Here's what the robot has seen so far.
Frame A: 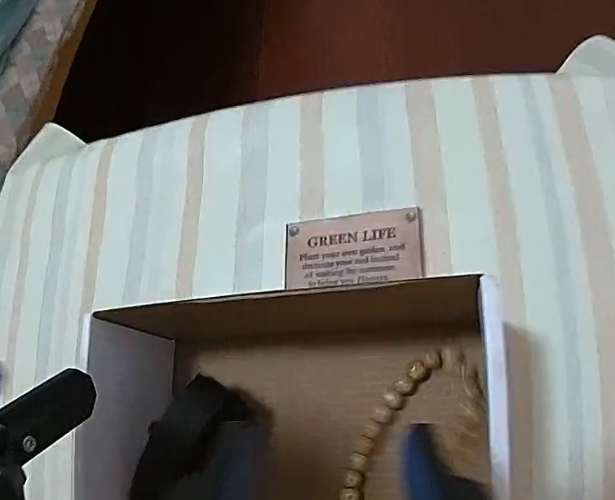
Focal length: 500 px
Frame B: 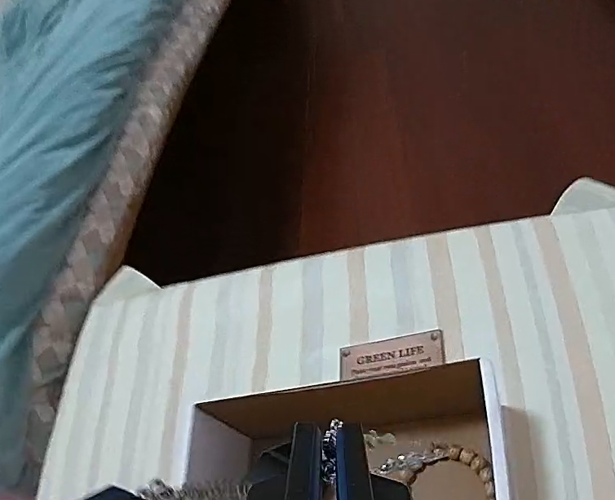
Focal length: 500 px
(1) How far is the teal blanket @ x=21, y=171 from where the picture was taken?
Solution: 588 mm.
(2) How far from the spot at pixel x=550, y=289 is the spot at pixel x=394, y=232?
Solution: 705 mm.
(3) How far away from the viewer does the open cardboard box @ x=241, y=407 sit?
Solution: 295 mm.
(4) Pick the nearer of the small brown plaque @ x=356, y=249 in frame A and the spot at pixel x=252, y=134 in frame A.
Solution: The small brown plaque @ x=356, y=249 in frame A.
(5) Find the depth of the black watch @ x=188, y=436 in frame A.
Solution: 207 mm.
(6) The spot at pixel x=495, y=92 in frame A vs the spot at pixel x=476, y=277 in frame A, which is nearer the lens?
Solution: The spot at pixel x=476, y=277 in frame A.
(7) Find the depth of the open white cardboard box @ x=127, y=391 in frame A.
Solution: 234 mm.
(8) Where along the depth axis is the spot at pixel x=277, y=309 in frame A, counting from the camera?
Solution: 208 mm.
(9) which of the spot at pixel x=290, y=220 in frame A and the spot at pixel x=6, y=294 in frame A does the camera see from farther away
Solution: The spot at pixel x=6, y=294 in frame A.
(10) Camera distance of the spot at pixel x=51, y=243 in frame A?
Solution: 356 mm.
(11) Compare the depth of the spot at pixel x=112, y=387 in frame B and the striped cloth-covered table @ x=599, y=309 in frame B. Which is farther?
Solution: The spot at pixel x=112, y=387 in frame B.
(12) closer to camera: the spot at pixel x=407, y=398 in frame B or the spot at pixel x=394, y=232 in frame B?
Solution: The spot at pixel x=407, y=398 in frame B.
